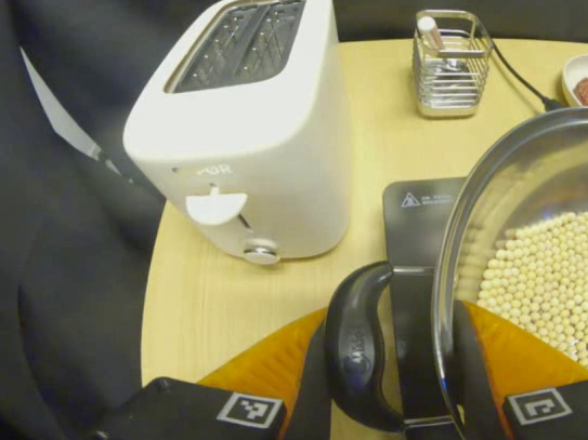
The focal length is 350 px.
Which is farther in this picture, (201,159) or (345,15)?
(345,15)

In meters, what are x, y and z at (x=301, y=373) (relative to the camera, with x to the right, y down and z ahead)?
(-0.001, 0.060, 0.108)

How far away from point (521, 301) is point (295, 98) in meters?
0.196

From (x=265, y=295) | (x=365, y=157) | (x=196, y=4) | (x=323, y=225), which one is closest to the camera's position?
(x=323, y=225)

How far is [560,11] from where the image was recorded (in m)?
0.332

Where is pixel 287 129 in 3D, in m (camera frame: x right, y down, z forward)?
(-0.005, -0.054, 0.179)

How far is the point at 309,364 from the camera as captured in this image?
114mm

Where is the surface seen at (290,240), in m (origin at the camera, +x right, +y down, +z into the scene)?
(-0.003, 0.019, 0.283)

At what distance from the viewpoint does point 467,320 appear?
0.398ft

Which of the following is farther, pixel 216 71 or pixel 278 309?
pixel 278 309

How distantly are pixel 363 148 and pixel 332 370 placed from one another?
306 millimetres

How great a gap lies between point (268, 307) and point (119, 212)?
426mm

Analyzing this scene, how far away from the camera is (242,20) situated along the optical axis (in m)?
0.268

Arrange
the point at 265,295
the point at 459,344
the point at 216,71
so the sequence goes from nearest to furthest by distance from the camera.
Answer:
1. the point at 459,344
2. the point at 216,71
3. the point at 265,295

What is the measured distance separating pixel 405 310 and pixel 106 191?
576 millimetres

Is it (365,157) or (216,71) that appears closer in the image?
(216,71)

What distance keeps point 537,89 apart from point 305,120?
0.388m

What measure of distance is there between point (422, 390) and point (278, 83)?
0.245 m

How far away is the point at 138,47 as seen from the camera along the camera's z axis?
0.496 m

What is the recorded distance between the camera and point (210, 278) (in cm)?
33.9

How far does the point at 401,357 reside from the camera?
21.5cm

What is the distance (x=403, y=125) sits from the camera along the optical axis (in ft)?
1.242

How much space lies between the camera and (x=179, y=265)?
35.3 cm
